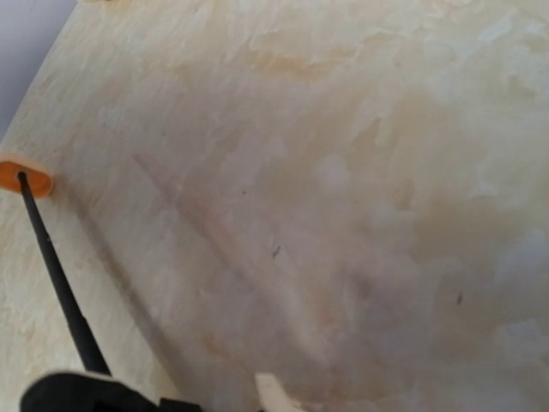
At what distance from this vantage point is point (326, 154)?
17.1 centimetres

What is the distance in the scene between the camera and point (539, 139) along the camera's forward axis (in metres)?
0.119

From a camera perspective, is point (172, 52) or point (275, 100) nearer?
point (275, 100)

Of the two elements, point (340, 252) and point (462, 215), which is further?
point (340, 252)

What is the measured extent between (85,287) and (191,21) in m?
0.193

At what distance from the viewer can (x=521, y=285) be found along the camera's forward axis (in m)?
0.110

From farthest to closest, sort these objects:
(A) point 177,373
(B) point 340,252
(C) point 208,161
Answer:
(C) point 208,161 > (A) point 177,373 > (B) point 340,252

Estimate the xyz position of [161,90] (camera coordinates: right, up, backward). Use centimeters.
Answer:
(-7.2, 7.7, -28.2)

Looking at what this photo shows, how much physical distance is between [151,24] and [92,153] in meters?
0.118

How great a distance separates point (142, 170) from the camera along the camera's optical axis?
10.25 inches

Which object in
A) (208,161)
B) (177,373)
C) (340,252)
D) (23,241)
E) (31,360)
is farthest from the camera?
(23,241)

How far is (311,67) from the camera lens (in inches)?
7.66

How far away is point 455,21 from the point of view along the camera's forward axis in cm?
15.2

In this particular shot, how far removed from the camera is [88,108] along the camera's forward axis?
363mm

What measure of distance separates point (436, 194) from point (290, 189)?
6.1cm

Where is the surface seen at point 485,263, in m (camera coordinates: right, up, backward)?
(0.062, -0.016, -0.118)

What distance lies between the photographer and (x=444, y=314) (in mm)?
121

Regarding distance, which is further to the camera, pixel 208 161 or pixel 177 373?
pixel 208 161

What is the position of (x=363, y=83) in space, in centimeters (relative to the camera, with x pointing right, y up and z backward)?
(3.8, 5.0, -17.1)

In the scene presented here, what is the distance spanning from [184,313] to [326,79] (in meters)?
0.122

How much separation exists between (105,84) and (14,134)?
0.859 ft

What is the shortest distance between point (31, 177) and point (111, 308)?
0.578ft

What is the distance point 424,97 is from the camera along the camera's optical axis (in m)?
0.150
